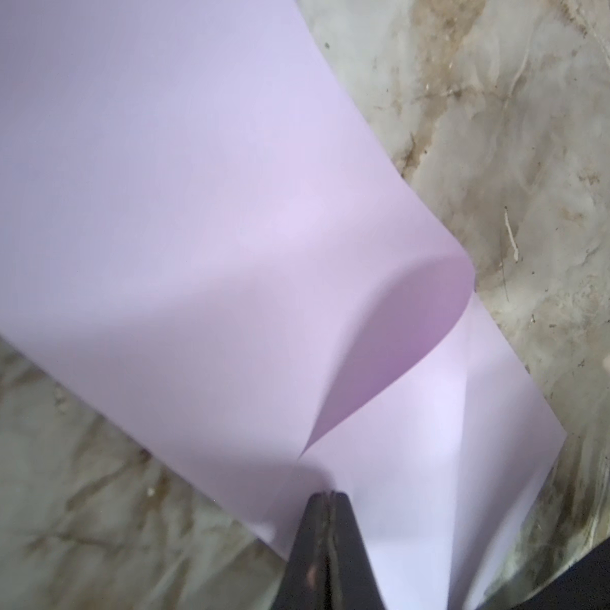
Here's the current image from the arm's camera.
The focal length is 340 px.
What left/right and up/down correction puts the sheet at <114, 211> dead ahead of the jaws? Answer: Shift it 4.5 centimeters left and 7.5 centimeters up.
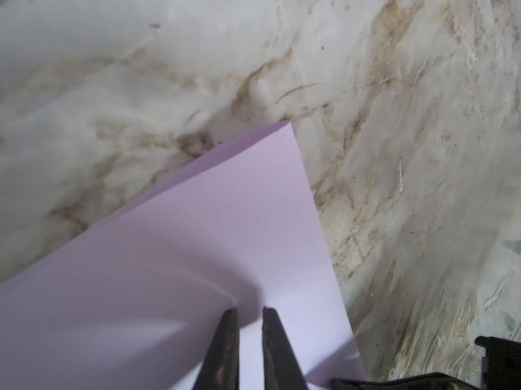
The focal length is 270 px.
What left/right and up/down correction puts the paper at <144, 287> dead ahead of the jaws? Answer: Shift it 3.0 centimeters left and 2.7 centimeters up.
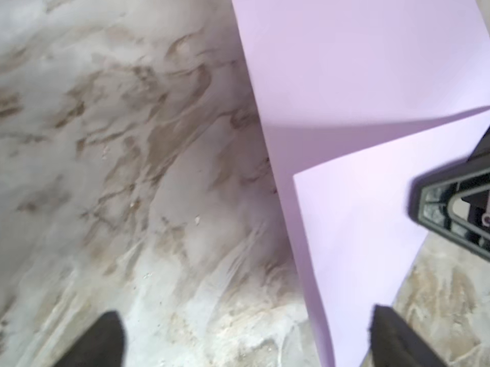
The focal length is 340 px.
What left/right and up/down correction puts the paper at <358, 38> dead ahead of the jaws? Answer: Shift it 4.7 centimeters right and 5.8 centimeters up.
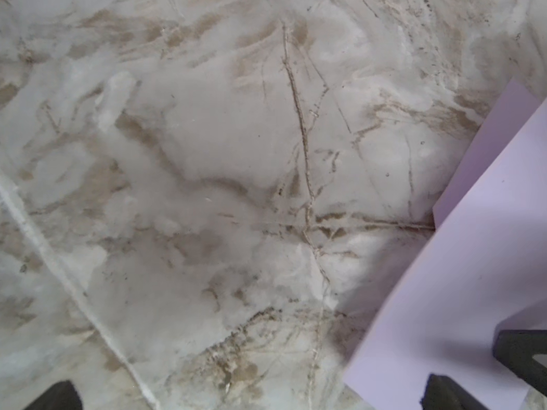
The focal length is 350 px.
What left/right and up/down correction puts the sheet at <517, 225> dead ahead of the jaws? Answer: Shift it 13.4 centimeters right and 0.0 centimeters up.
